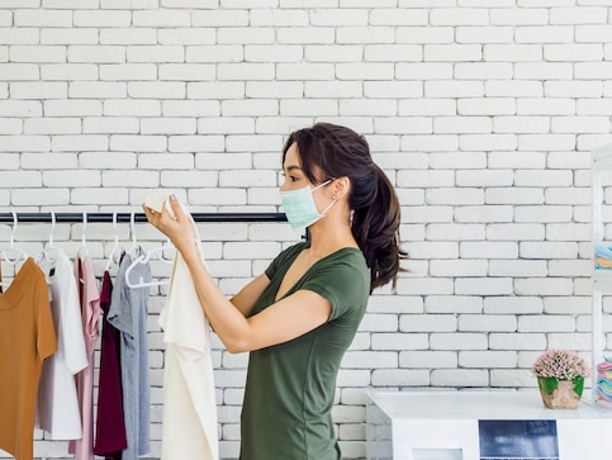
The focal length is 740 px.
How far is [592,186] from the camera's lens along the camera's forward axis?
2.43 m

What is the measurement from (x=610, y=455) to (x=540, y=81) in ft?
4.19

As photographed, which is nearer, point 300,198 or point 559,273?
point 300,198

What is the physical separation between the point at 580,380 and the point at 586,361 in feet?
1.21

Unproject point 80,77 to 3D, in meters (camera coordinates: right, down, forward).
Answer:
(-0.80, -0.54, 2.62)

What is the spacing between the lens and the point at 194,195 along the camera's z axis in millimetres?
2612

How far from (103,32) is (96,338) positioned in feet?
3.53

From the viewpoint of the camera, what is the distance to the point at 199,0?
8.54ft

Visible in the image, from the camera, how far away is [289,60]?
260 cm

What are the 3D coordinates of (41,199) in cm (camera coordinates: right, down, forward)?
(-93, -11, 263)

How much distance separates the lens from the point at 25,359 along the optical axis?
2248 millimetres

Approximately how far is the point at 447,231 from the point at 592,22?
90cm

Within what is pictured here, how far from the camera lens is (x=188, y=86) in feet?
8.56

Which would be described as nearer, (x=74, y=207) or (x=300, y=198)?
(x=300, y=198)

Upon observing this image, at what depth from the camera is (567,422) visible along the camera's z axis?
2045 mm

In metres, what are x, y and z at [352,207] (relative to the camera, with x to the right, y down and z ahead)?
(0.12, -0.06, 1.81)

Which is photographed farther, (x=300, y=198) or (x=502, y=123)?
(x=502, y=123)

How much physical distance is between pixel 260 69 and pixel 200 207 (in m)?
0.53

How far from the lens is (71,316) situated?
2.29 meters

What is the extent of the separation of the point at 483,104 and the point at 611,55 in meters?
0.49

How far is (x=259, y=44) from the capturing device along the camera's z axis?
102 inches
